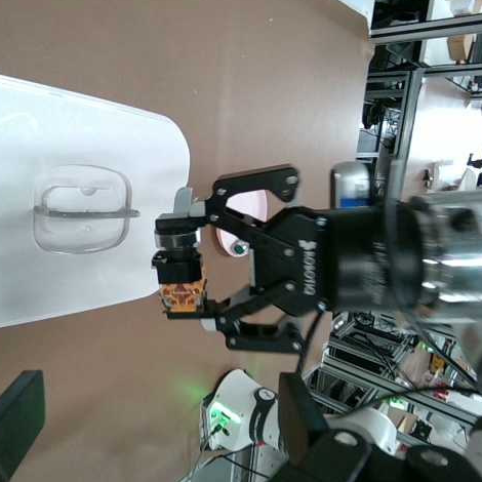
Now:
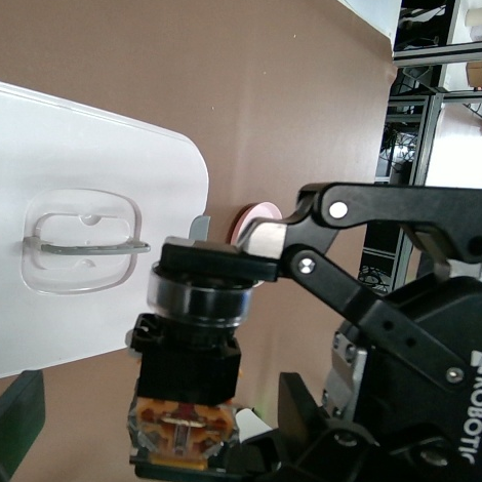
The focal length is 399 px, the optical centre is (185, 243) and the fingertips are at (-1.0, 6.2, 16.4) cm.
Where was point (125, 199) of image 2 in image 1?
[117, 173]
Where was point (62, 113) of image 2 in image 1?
[60, 101]
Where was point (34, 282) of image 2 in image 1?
[44, 244]
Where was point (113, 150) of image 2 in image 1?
[104, 131]
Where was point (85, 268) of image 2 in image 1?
[86, 232]
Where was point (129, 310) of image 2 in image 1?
[126, 269]
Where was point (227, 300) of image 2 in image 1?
[188, 237]
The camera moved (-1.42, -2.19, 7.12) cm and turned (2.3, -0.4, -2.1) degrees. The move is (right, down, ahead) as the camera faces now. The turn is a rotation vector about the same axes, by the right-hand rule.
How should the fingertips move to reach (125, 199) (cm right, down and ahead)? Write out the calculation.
In image 1: (117, 173)
Lens distortion: small
With the camera's turn undone = (117, 173) rotated by (-2.3, 0.4, 2.1) degrees = (123, 187)
Parallax in y = 187 − 199 = -12 px
Pixels from centre = 187 − 243 = -56 px
Depth = (focal length × move down − pixels from centre × move ahead) ÷ parallax = (399 × (-2.19) − (-56) × 7.12) ÷ (-12) = (-873.81 − (-398.72)) ÷ (-12) = -475.09 ÷ (-12) = 39.6 cm
Right of the camera = (x − centre x) × depth ÷ focal length = (125 − 185) × 39.6 ÷ 399 = -6.0 cm
Down from the camera = (y − centre y) × depth ÷ focal length = (199 − 243) × 39.6 ÷ 399 = -4.4 cm
From the fingertips = (right, down, depth) − fingertips = (-6.0, -4.4, 39.6) − (-1.0, 6.2, 16.4) = (-5.0, -10.6, 23.2) cm
Is that point where the fingertips would close? no
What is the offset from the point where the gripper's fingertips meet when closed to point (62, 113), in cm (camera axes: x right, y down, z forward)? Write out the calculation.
In image 1: (60, 101)
Lens distortion: small
With the camera's turn undone = (60, 101) rotated by (-2.3, 0.4, 2.1) degrees = (70, 115)
Parallax in x = 70 − 62 = 8 px, too small to triangulate
Depth ≈ 32.5 cm
Right of the camera ≈ -10.2 cm
Down from the camera ≈ -10.7 cm
From the fingertips = (right, down, depth) − fingertips = (-10.2, -10.7, 32.5) − (-1.0, 6.2, 16.4) = (-9.2, -16.9, 16.1) cm
Is that point where the fingertips would close? no
